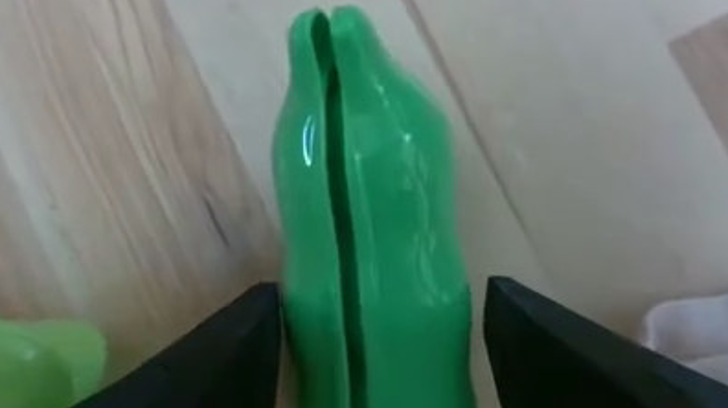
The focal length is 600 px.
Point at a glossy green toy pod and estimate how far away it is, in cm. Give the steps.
Location: (363, 263)
Edges: (286, 273), (462, 263)
Apparent span = sqrt((462 - 286)^2 + (273 - 263)^2) = 176 px
Physical span: about 2.8 cm
Distance from the camera = focal length * physical span / apparent span = 600 * 2.8 / 176 = 9.5 cm
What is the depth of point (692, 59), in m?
0.12
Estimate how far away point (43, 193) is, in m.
0.12
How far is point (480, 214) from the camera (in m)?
0.12
